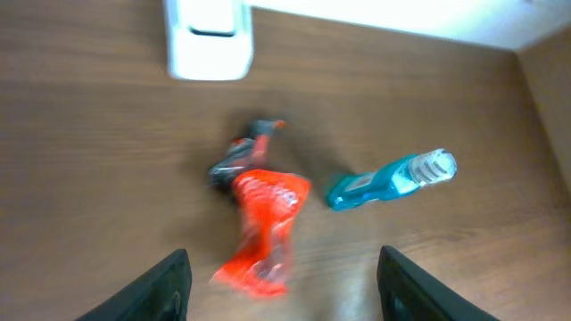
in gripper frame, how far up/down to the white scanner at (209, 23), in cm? up: 6.9
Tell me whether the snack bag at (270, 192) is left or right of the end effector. left
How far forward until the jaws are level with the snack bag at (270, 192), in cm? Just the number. 20.7
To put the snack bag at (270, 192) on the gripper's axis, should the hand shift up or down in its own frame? down
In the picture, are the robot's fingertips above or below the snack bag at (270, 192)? below
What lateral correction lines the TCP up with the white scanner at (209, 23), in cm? left: 8.8
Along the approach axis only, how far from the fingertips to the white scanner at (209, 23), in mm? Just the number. 295
